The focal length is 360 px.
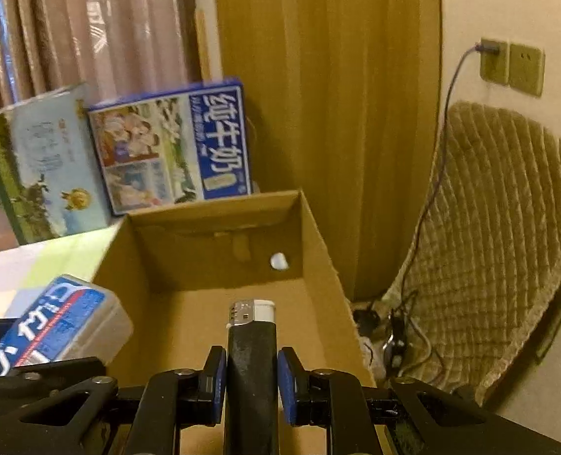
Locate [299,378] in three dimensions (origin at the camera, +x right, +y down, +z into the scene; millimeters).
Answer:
(6, 43, 100)

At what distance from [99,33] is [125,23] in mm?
113

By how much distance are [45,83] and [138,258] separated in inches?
51.23

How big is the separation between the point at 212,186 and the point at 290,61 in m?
0.298

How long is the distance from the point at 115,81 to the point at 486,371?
153.1 cm

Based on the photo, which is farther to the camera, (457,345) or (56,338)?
(457,345)

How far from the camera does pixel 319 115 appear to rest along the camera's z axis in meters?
0.765

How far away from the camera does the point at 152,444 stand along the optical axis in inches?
2.23

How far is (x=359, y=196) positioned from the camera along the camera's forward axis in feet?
2.908

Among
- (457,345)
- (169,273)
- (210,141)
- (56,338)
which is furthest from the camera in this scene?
(457,345)

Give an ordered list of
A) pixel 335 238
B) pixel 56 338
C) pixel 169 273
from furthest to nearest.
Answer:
pixel 335 238 → pixel 169 273 → pixel 56 338

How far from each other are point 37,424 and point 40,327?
0.128m

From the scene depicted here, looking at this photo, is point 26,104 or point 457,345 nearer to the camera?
point 26,104

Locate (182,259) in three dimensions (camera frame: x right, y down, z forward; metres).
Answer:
(-0.123, 0.039, 0.454)

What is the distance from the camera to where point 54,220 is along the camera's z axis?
2.005ft

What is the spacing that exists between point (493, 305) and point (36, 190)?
86.6 centimetres

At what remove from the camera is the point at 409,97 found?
2.598 feet

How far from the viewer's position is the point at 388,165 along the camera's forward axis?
2.835 feet

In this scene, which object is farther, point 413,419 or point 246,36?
point 246,36

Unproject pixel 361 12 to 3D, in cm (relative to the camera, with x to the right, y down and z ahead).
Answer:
(17.5, -45.2, 67.1)

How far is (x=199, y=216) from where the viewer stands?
427 millimetres

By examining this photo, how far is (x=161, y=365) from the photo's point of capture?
37.3 cm

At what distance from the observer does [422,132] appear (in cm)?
84.1
